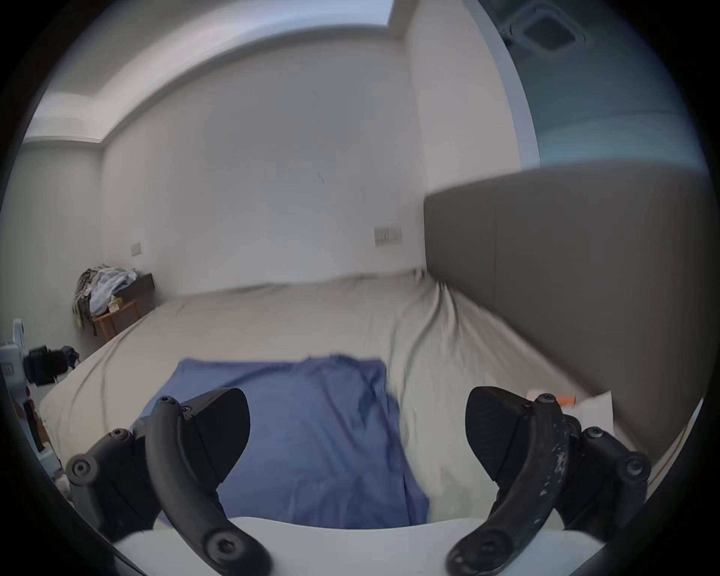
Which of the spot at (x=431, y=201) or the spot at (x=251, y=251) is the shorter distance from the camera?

The spot at (x=431, y=201).

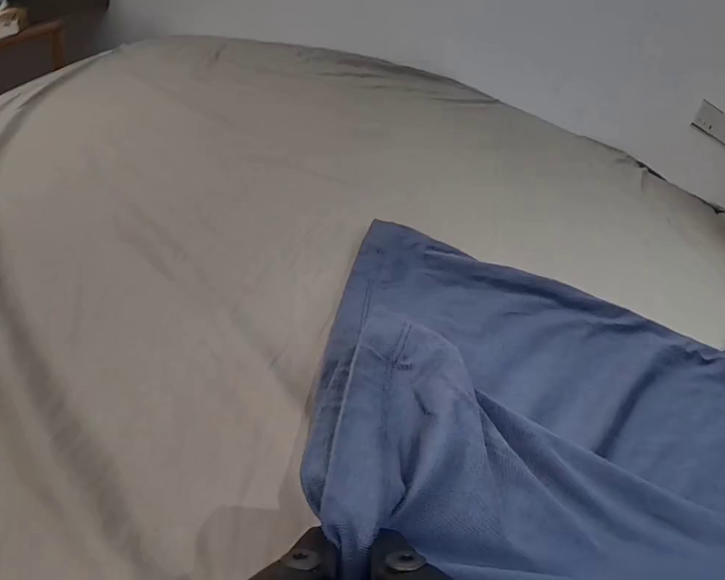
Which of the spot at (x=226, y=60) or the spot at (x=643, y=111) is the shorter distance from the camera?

The spot at (x=226, y=60).

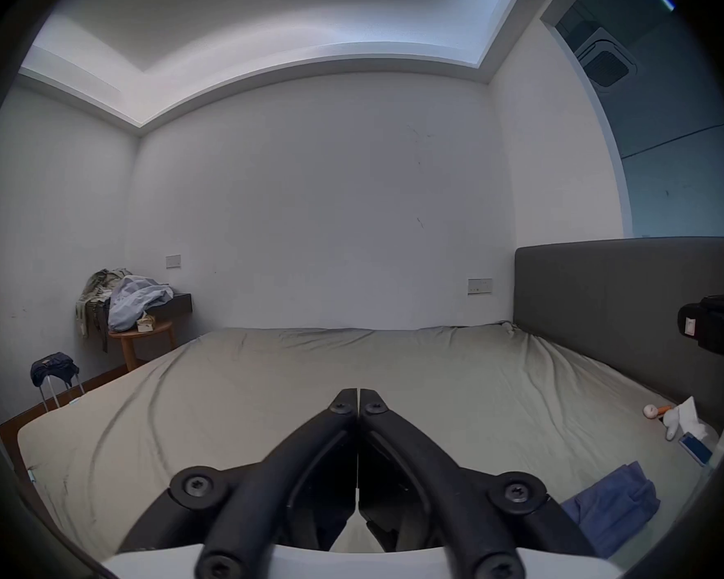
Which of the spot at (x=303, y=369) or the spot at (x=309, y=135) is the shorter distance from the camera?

The spot at (x=303, y=369).

